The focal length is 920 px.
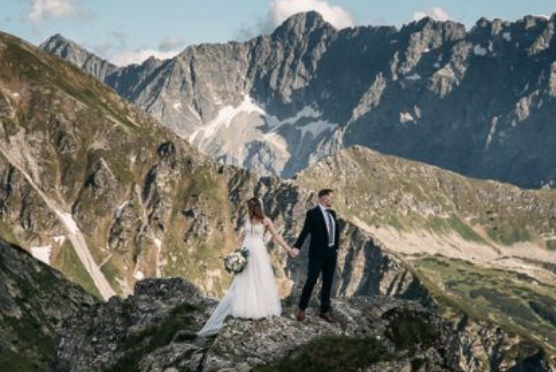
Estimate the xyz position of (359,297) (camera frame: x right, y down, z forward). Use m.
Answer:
(5.25, 7.26, 59.17)

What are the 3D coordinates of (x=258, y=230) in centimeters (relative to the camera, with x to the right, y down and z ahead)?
(-97, 223, 4534)

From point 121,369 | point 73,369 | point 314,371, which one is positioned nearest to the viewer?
point 314,371

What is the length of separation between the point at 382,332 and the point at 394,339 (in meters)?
1.65

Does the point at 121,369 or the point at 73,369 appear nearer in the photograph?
the point at 121,369

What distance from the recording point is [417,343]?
55.2m

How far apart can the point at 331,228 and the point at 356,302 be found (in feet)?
42.4

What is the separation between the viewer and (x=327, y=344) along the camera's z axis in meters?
42.2

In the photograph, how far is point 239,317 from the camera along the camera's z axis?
44.5 meters

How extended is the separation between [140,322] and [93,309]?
9337 millimetres

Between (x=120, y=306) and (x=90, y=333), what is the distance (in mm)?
2863

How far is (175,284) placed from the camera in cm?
6840

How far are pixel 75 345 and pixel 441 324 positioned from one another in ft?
81.9

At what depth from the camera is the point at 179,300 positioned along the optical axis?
199ft

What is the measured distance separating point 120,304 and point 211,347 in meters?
23.4

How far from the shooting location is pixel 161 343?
49.7 m

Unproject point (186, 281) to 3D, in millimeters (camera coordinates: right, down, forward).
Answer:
(-7252, 7564, 71839)

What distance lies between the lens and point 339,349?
4205 cm

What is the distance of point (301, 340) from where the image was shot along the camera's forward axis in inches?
1713

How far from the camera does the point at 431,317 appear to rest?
194ft

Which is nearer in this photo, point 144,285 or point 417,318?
point 417,318

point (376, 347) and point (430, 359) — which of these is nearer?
point (376, 347)

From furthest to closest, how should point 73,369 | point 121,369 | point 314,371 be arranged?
1. point 73,369
2. point 121,369
3. point 314,371
